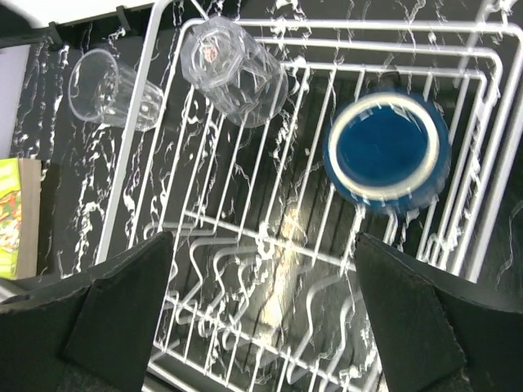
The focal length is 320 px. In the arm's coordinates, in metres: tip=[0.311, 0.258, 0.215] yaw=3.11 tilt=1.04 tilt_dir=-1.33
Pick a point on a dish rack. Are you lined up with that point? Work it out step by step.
Dish rack: at (262, 265)
Where the gripper would land, going straight down: (345, 236)
Offset right in the picture: about -0.095 m
Offset up in the picture: about -0.032 m
Picture right, in the arm's axes = (cos(yaw), sin(yaw)) = (cos(3.11), sin(3.11)) = (-1.000, 0.032)
Picture up, in the arm's axes = (-sin(yaw), cos(yaw)) = (-0.032, -1.000)
Move = offset right * picture right + offset up * picture up = -0.095 * (-1.000, 0.032) + (-0.032) * (-0.032, -1.000) = (0.096, 0.029) m
New position = tip + move = (0.311, 0.258) + (0.096, 0.029) = (0.407, 0.287) m
Distance to move = sqrt(0.096^2 + 0.029^2) = 0.100 m
Lined up (within 0.02 m)? 0.100 >= 0.02, so no
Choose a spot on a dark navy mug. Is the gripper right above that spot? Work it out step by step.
Dark navy mug: at (387, 149)
Where the gripper would land, going straight down: (345, 236)
Offset right in the picture: about 0.052 m
Offset up in the picture: about 0.059 m
Picture right, in the arm's axes = (cos(yaw), sin(yaw)) = (cos(3.11), sin(3.11)) = (-1.000, 0.032)
Picture up, in the arm's axes = (-sin(yaw), cos(yaw)) = (-0.032, -1.000)
Move = offset right * picture right + offset up * picture up = 0.052 * (-1.000, 0.032) + 0.059 * (-0.032, -1.000) = (-0.054, -0.057) m
New position = tip + move = (0.311, 0.258) + (-0.054, -0.057) = (0.257, 0.201) m
Distance to move = sqrt((-0.054)^2 + (-0.057)^2) = 0.079 m
Lined up (within 0.02 m)? 0.079 >= 0.02, so no
